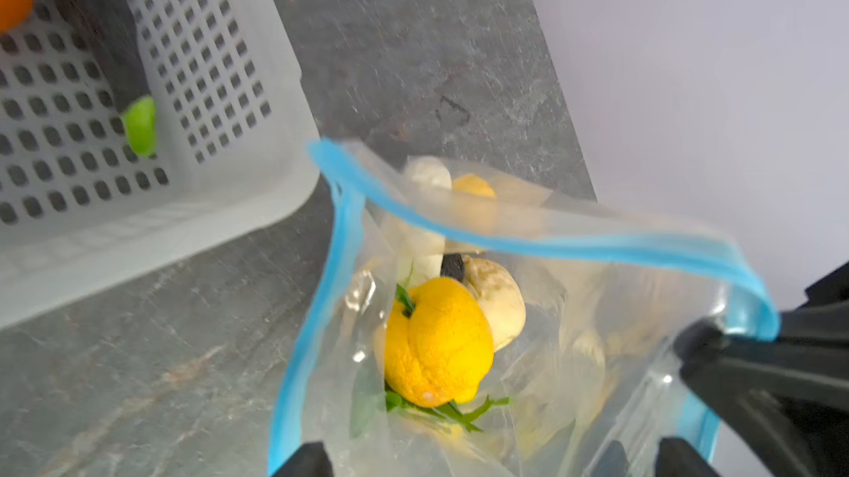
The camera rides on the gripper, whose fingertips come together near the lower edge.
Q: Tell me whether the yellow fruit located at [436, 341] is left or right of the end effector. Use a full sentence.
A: Aligning the TCP with the yellow fruit located at [436, 341] requires a shift to the left.
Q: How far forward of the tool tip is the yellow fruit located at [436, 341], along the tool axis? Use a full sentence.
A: The yellow fruit located at [436, 341] lies ahead of the gripper tips, along the gripper axis, by 14.3 centimeters.
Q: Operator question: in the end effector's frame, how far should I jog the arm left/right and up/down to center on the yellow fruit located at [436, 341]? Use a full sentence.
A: In the tool frame, pointing the fingers straight at the yellow fruit located at [436, 341] calls for a shift of 2.6 centimeters to the left and 8.9 centimeters down.
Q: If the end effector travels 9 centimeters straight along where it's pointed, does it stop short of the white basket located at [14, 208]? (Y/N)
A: Y.
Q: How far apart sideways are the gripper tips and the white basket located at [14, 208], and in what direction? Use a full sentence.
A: The TCP must translate sideways to align with the white basket located at [14, 208], by 23.1 centimeters to the left.
